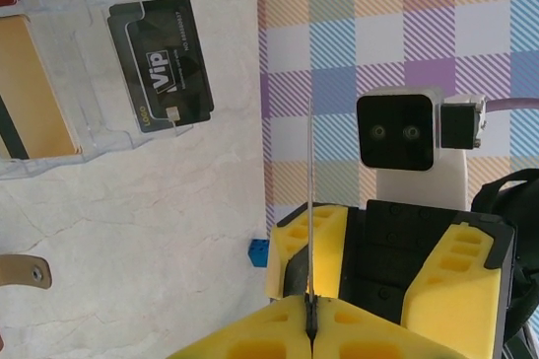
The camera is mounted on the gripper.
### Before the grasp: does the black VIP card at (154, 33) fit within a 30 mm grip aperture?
No.

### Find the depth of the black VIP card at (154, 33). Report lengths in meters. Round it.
0.28

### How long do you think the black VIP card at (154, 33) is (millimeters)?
89

